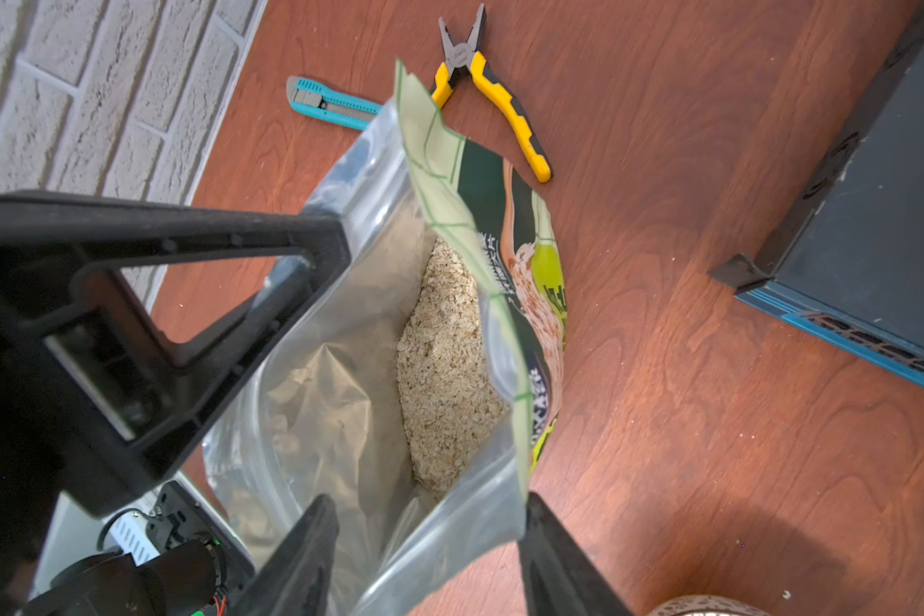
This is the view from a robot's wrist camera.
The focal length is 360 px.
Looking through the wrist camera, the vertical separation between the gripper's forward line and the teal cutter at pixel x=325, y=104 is 4.1 inches up.
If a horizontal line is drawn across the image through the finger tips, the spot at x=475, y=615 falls below it.
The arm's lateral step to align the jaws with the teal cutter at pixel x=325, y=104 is 4.5 inches to the left.
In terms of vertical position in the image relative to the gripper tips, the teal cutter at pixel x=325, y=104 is further up.
